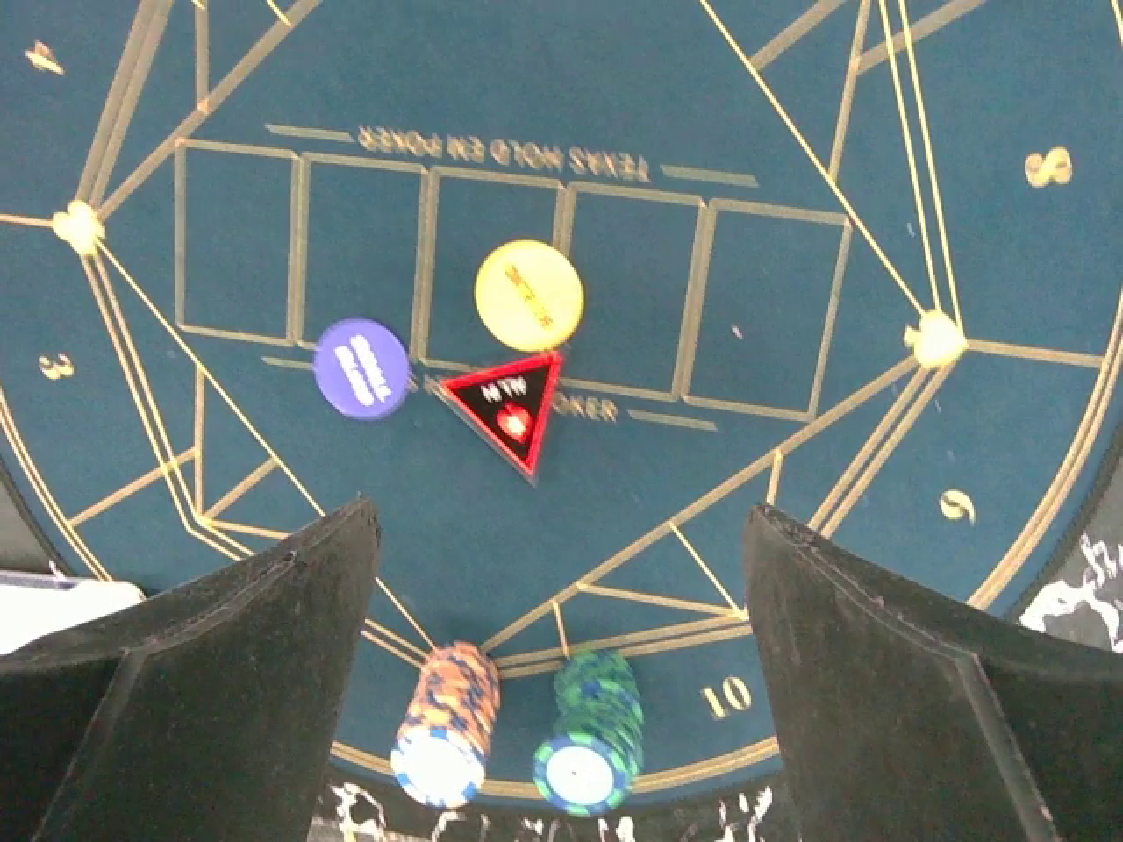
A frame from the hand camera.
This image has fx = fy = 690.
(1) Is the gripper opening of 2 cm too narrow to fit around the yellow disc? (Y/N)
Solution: Y
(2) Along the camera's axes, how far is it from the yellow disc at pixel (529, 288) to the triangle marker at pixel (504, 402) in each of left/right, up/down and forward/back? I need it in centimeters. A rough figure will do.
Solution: left by 1 cm, down by 5 cm, forward by 1 cm
